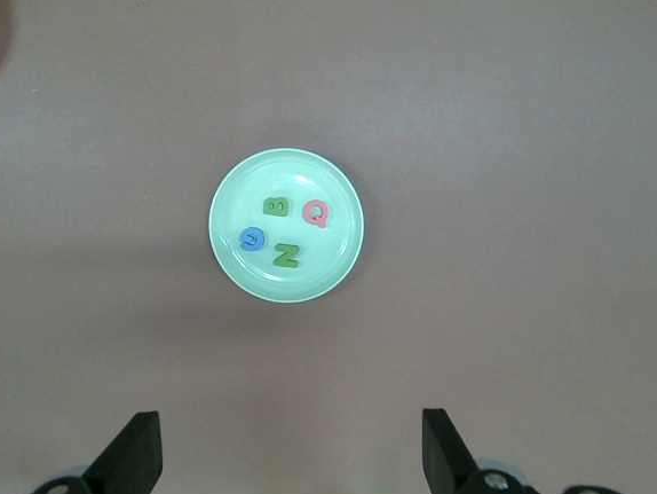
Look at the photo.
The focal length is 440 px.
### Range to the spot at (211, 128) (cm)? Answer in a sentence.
The estimated depth of the spot at (211, 128) from the camera is 57.3 cm.

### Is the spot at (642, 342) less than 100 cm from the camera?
Yep

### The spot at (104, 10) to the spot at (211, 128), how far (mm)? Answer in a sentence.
Going straight from the spot at (104, 10) to the spot at (211, 128) covers 193 mm.

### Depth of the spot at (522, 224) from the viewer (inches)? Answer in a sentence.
Along the camera's viewing axis, the spot at (522, 224) is 23.2 in out.

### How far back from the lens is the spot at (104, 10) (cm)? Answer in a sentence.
The camera sees the spot at (104, 10) at a depth of 55.1 cm.

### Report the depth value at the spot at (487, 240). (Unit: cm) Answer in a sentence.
The spot at (487, 240) sits 59.3 cm from the camera.

